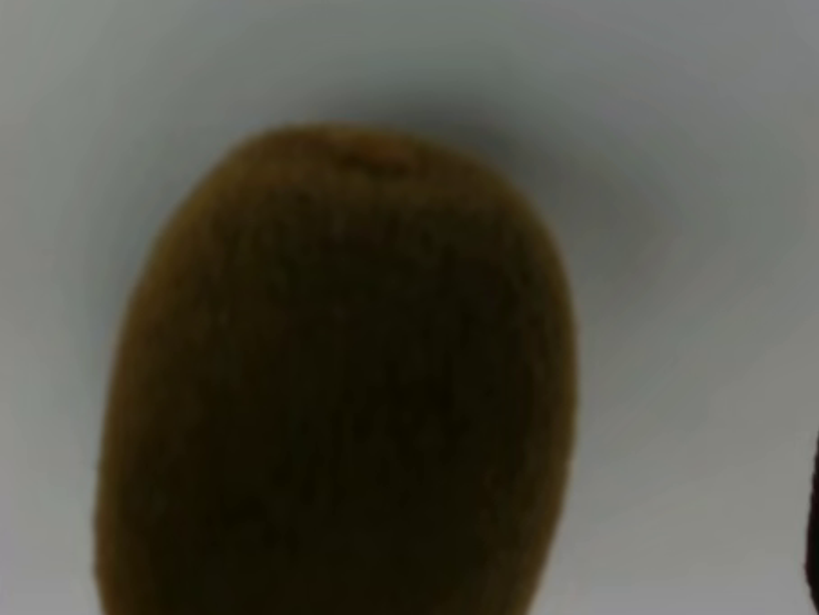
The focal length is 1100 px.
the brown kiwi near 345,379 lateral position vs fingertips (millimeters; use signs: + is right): -5
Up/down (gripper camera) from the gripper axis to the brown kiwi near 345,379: up
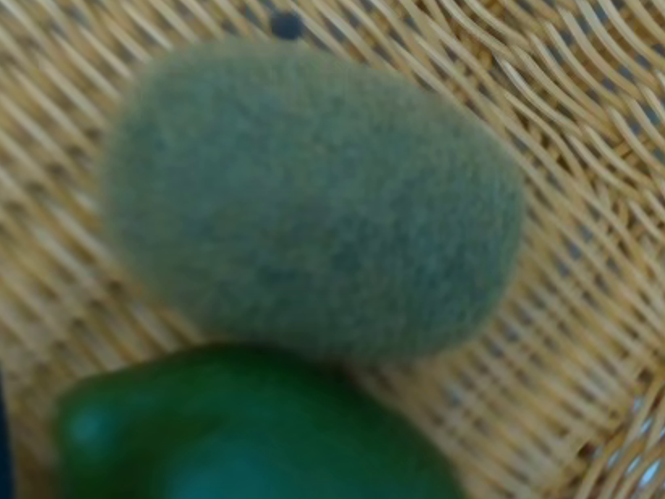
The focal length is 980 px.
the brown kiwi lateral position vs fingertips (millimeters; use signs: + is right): -7
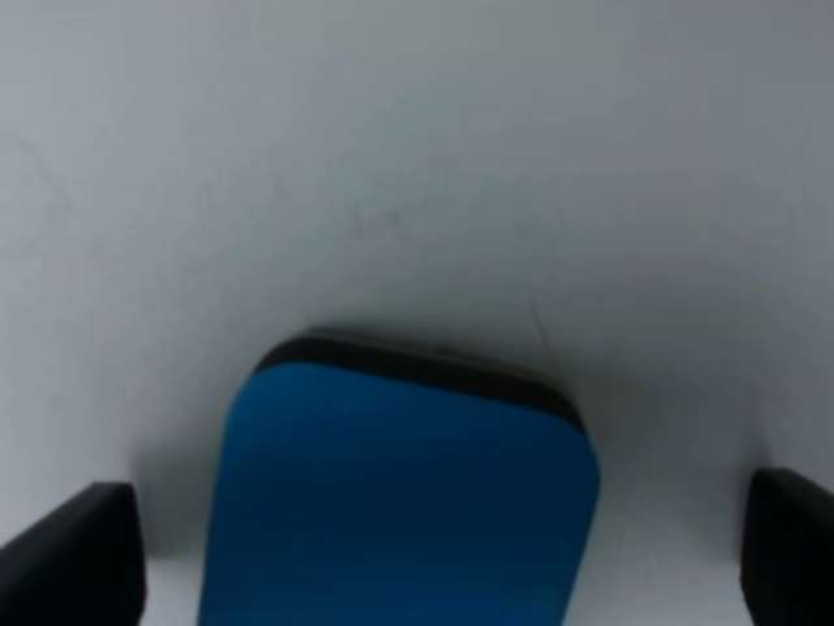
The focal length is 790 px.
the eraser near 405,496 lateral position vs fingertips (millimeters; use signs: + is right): -5
